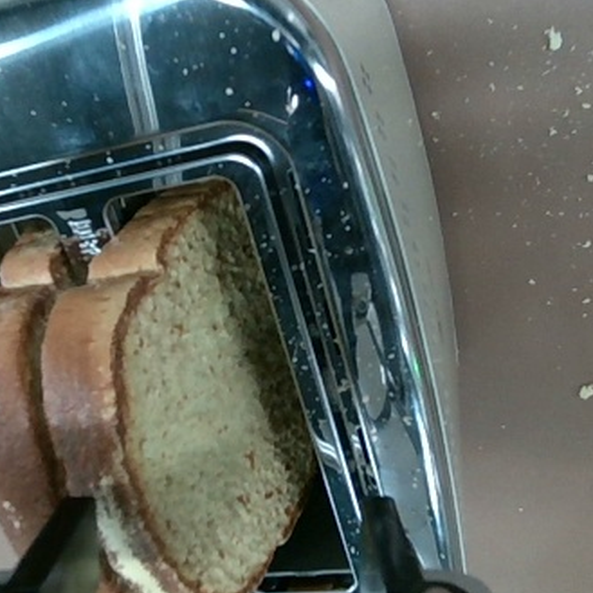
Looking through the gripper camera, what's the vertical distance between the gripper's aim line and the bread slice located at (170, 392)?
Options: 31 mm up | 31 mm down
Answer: 31 mm up
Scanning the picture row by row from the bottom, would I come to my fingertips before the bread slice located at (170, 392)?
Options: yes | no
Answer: yes
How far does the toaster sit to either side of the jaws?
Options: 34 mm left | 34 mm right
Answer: 34 mm left
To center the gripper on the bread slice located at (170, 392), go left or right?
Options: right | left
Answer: left
